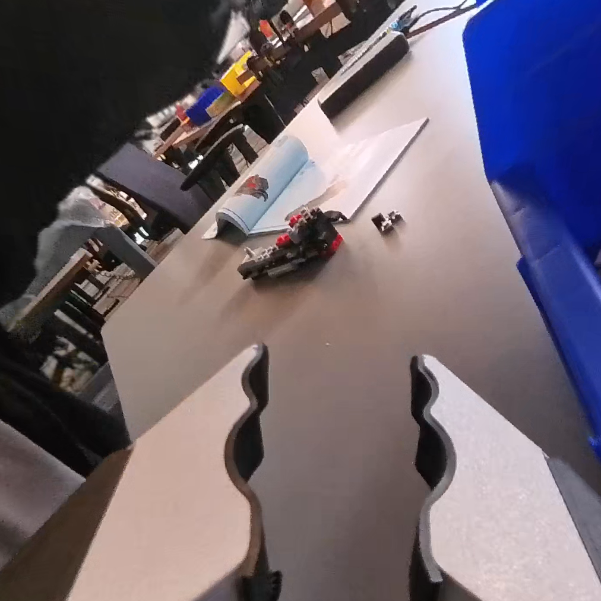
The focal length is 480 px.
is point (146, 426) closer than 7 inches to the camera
No.
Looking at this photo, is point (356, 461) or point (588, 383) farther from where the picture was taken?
point (356, 461)
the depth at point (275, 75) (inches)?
83.5
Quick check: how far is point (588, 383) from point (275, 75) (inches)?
86.3
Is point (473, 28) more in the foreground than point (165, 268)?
Yes.
